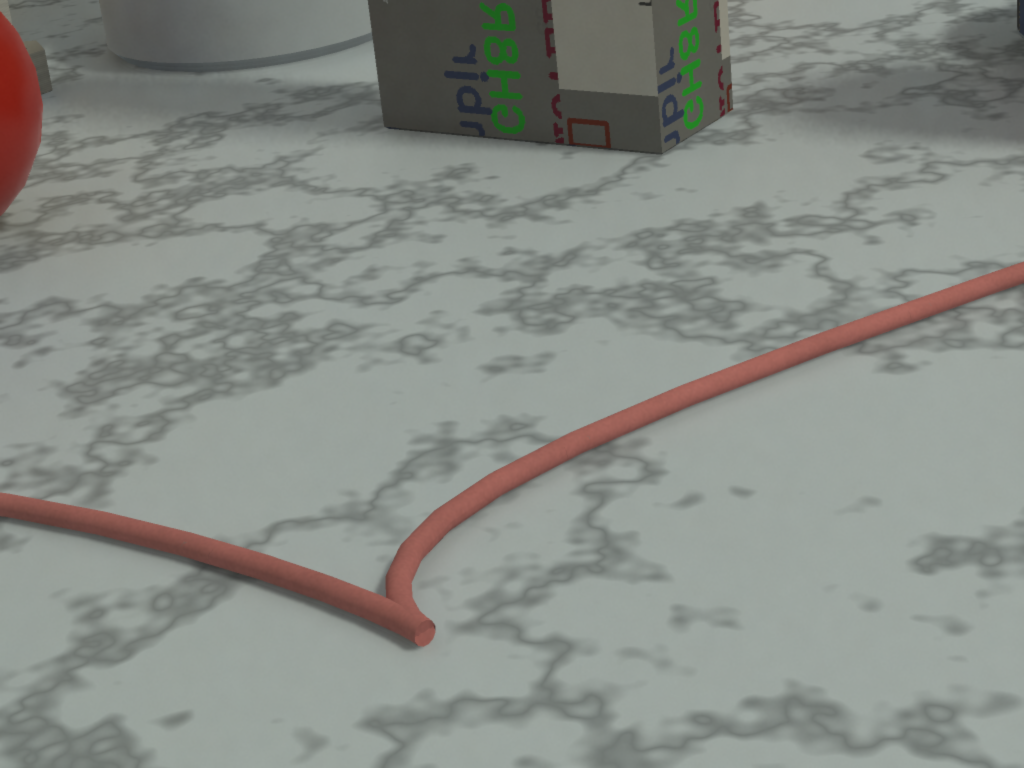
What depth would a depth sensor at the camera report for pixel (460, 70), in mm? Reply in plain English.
About 531 mm.
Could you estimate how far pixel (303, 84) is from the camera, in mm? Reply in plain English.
Its depth is about 608 mm.
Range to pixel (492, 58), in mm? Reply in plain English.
The camera is 524 mm from pixel (492, 58).
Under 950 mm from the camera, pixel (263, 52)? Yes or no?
yes
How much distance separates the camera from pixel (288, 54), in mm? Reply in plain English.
630 mm.
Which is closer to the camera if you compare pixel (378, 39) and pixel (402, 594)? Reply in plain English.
Pixel (402, 594) is nearer the lens.
